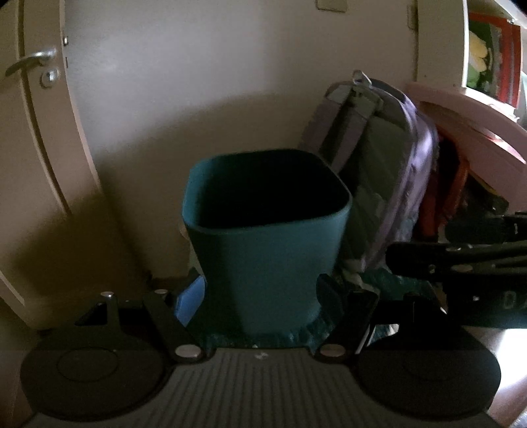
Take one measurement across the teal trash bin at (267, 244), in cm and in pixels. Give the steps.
Actual size ≈ 18.7 cm
Edges: (194, 249), (342, 237)
Size in pixels = √((342 − 194)² + (249 − 237)²) = 148 px
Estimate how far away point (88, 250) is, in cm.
65.1
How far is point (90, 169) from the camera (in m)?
0.52
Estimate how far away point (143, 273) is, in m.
0.84
